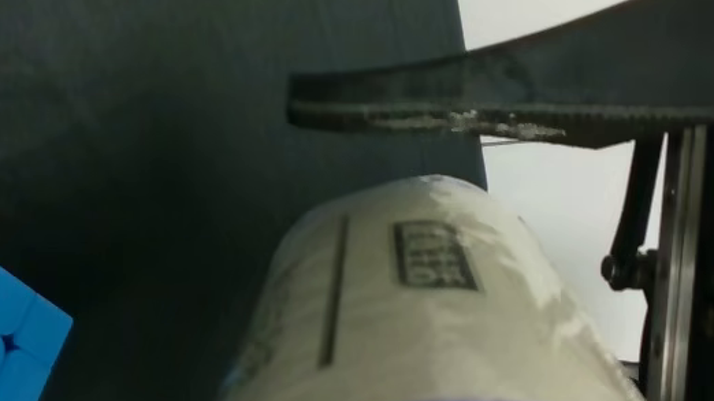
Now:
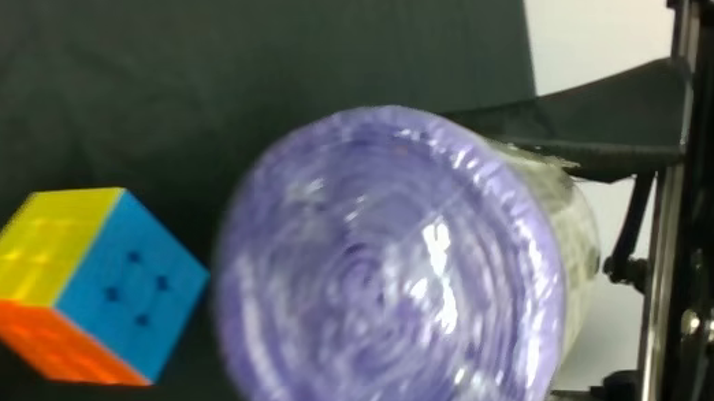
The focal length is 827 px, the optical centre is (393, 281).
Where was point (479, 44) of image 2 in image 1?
[406, 0]
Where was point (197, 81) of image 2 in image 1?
[56, 66]
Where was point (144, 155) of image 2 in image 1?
out of view
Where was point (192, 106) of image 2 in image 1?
[51, 98]
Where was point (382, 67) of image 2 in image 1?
[294, 34]
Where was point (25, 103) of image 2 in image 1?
out of view
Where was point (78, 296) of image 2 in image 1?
out of view
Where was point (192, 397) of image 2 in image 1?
out of view
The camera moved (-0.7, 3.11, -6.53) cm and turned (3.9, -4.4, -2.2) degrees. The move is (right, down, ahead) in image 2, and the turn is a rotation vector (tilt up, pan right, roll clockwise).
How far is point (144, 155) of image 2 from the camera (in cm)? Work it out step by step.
Match in image 1: out of view, so can't triangulate
Depth by eye: about 37.5 cm
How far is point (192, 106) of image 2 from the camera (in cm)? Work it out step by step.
Match in image 1: (51, 98)
Lens distortion: small
Corrected for the turn = (51, 98) rotated by (-3.9, 4.4, 2.2) degrees = (133, 149)
Shift in x = 133 - 192 = -59 px
Pixels from centre = 133 - 393 = -260 px
Depth = (focal length * move right - pixels from centre * move ahead) / shift = (827 * (-0.7) - (-260) * (-6.53)) / (-59) = (-578.9 - 1697.8) / (-59) = -2276.7 / (-59) = 38.6 cm
